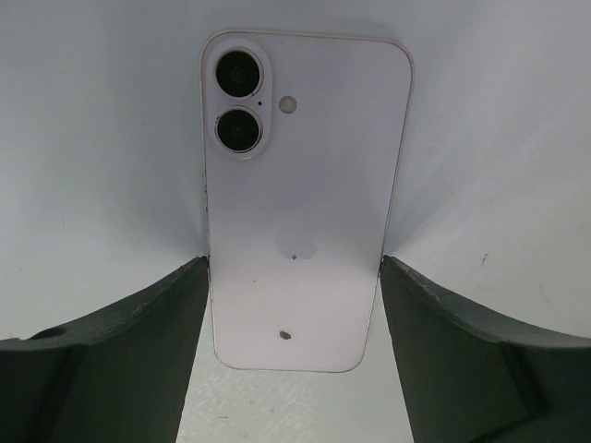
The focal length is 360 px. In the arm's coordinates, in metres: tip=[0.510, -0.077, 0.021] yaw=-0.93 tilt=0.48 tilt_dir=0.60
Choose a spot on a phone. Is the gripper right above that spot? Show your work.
Phone: at (305, 111)
Going straight down, the gripper lands at: (292, 264)
Offset right in the picture: about 0.005 m
Offset up in the picture: about 0.061 m
Picture right, in the arm's axes = (cos(yaw), sin(yaw)) = (cos(-0.93), sin(-0.93)) = (0.598, -0.802)
Picture up, in the arm's axes = (-sin(yaw), cos(yaw)) = (0.802, 0.598)
Move = offset right * picture right + offset up * picture up = 0.005 * (0.598, -0.802) + 0.061 * (0.802, 0.598) = (0.052, 0.032) m
Target = tip + move = (0.510, -0.077) + (0.052, 0.032) = (0.562, -0.045) m
Length of the move = sqrt(0.052^2 + 0.032^2) = 0.061 m
Lined up (within 0.02 m)? 0.061 >= 0.02, so no
